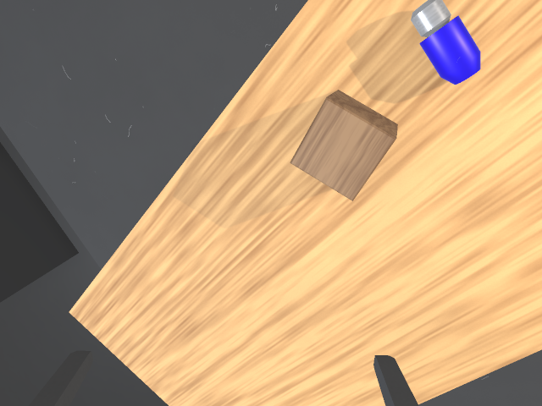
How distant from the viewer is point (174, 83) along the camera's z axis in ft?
0.81

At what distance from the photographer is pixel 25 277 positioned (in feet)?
3.64

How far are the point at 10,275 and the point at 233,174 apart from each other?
3.666 feet

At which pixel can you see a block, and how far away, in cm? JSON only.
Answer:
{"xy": [345, 144], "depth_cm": 18.7}

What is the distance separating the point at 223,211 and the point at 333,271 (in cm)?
8.8

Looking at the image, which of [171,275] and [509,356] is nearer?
[509,356]

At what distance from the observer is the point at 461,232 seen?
0.22m

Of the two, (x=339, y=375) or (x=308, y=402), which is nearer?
(x=339, y=375)

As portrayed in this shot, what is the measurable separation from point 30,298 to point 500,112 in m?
1.71

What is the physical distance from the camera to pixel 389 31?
19.7 cm

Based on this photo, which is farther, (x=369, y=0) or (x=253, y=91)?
(x=253, y=91)

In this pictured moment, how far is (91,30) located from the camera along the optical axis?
0.25 metres

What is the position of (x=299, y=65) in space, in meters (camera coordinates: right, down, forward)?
(0.016, -0.080, 0.218)

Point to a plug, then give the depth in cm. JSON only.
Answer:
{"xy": [446, 41], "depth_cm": 17.4}

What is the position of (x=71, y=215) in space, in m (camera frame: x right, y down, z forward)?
(-0.171, 0.011, 0.322)

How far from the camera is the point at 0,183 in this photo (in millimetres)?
1157

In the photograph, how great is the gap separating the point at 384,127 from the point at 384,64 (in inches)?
1.61

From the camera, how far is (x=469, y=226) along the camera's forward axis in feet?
0.72

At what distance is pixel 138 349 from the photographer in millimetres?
360
